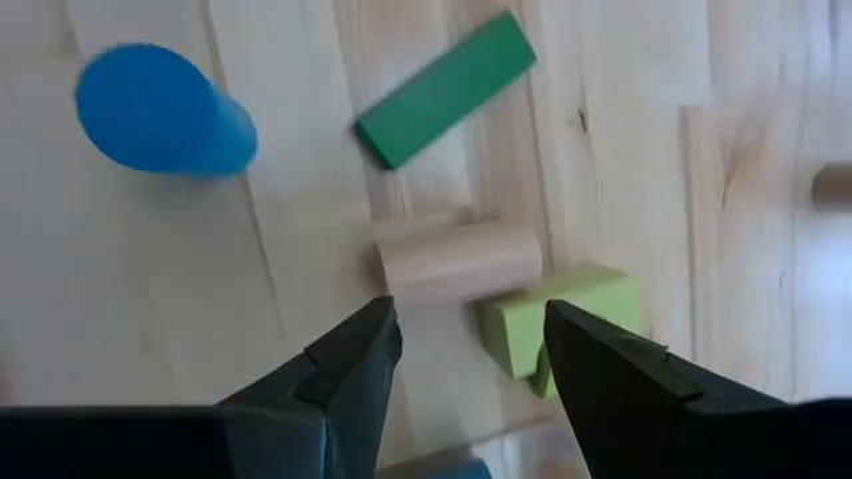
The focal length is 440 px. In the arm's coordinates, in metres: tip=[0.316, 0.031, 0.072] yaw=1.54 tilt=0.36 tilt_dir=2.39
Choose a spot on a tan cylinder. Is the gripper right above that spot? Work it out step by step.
Tan cylinder: at (457, 261)
Going straight down, the gripper lands at: (431, 279)
Offset right in the picture ≈ 0.010 m
Offset up in the picture ≈ 0.006 m
Picture right, in the arm's axes = (cos(yaw), sin(yaw)) = (cos(1.54), sin(1.54)) = (0.031, 1.000)
Picture up, in the arm's axes = (-sin(yaw), cos(yaw)) = (-1.000, 0.031)
Move = offset right × picture right + offset up × picture up = 0.010 × (0.031, 1.000) + 0.006 × (-1.000, 0.031) = (-0.006, 0.010) m
New position = tip + move = (0.316, 0.031) + (-0.006, 0.010) = (0.310, 0.041) m
Distance to move = √((-0.006)² + 0.010²) = 0.012 m
Lined up (within 0.02 m)? 0.012 < 0.02, so yes
